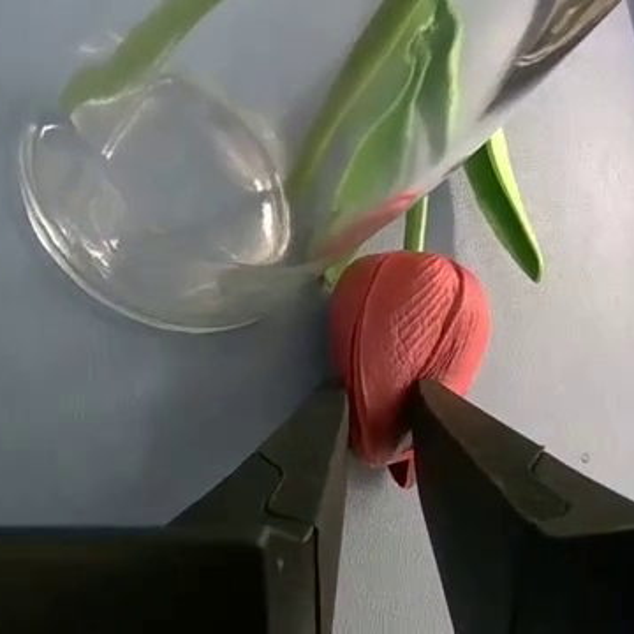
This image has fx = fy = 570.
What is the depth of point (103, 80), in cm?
11.3
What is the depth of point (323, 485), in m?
0.07
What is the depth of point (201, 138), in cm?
12.1
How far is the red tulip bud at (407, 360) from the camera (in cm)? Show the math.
Real size ≈ 3.0 cm
Edge pixels: (330, 313), (462, 394)
Size in the image = √((462 − 330)² + (394 − 313)²) = 155 px
Depth = focal length × real size ÷ size in the image = 570 × 3.0 ÷ 155 = 11.0 cm
